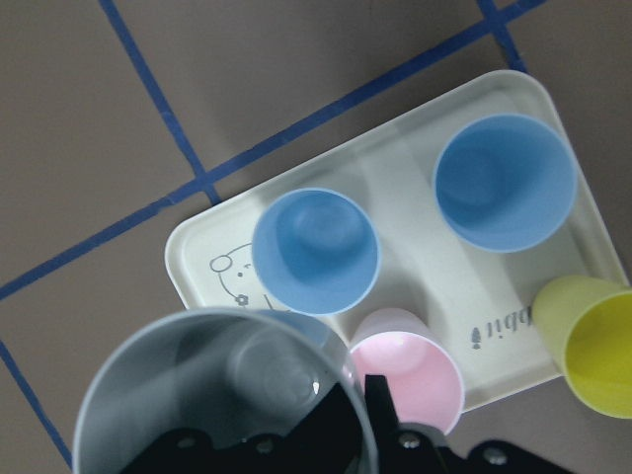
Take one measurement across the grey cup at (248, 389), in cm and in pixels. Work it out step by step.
True size ≈ 8.3 cm
Edge pixels: (87, 391), (360, 389)
Size in the image = √((360 - 87)² + (391 - 389)²) = 273 px
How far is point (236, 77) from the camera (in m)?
0.339
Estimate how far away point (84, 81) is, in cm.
35.0
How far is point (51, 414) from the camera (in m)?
0.401
